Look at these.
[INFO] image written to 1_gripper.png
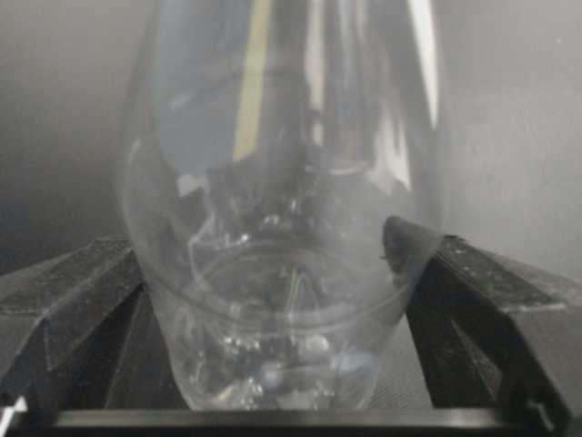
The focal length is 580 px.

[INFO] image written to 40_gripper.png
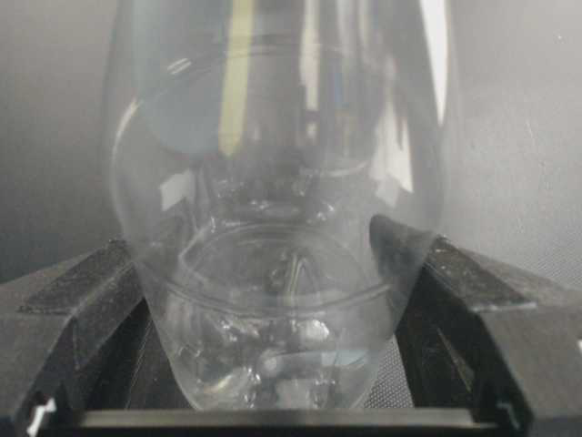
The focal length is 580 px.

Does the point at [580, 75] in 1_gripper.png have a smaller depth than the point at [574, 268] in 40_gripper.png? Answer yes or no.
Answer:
No.
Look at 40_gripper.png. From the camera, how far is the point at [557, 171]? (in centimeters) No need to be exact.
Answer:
20
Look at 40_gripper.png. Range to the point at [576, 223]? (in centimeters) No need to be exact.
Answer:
19
